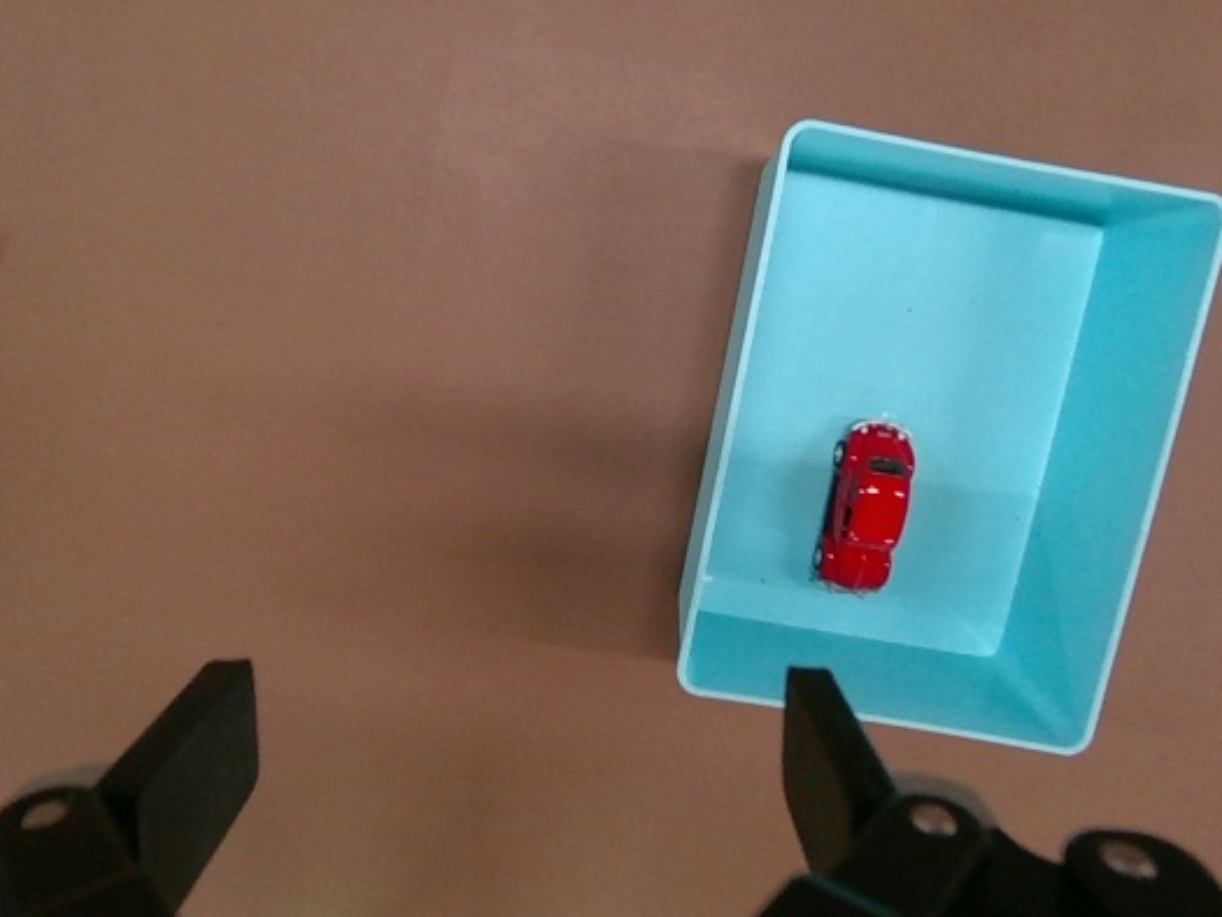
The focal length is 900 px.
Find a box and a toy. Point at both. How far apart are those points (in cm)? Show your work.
Box: at (1144, 455), depth ≈ 49.7 cm
Toy: at (869, 503), depth ≈ 54.3 cm
Difference across the image ≈ 14.4 cm
Depth difference = 54.3 − 49.7 = 4.6 cm
Distance = √(difference across the image² + depth difference²) = √(14.4² + 4.6²) = 15.1 cm
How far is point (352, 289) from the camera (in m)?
0.574
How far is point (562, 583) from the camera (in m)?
0.598
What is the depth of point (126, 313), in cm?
57.7
